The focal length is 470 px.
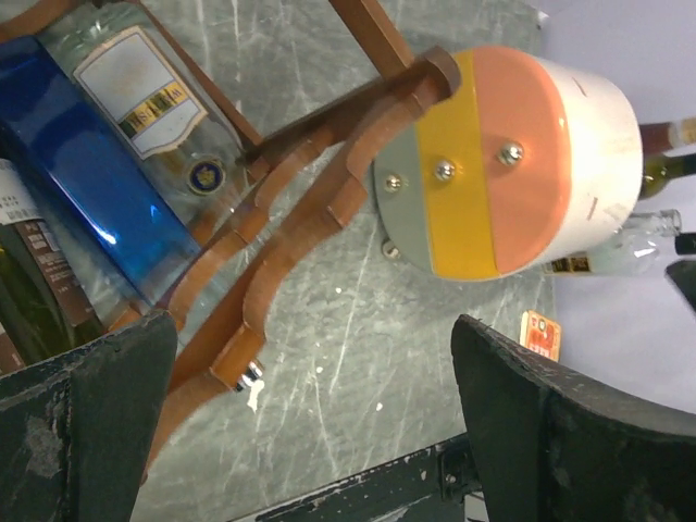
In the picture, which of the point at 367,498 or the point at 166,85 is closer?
the point at 166,85

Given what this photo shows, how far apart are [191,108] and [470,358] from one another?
32.1 centimetres

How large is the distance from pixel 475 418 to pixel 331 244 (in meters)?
0.439

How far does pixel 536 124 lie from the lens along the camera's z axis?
0.412 metres

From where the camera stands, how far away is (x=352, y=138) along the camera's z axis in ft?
0.925

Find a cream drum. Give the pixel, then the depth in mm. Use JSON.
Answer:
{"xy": [513, 163], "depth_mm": 430}

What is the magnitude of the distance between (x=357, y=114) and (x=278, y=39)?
24.4 centimetres

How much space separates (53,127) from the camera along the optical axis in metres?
0.332

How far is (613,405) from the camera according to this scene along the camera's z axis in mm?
80

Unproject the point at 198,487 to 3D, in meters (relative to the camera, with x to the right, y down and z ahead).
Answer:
(-0.146, 0.221, 0.448)

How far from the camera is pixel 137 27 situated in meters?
0.347

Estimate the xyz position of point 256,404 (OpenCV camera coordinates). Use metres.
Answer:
(-0.097, 0.150, 0.489)

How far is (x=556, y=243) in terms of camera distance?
43.5 centimetres

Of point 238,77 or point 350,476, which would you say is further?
point 350,476

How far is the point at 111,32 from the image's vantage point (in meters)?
0.338

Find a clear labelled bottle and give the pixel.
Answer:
(154, 103)

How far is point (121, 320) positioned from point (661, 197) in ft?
2.659

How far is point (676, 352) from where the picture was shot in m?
0.760

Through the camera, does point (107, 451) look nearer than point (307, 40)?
Yes

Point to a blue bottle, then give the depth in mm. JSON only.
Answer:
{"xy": [78, 163], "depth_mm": 338}
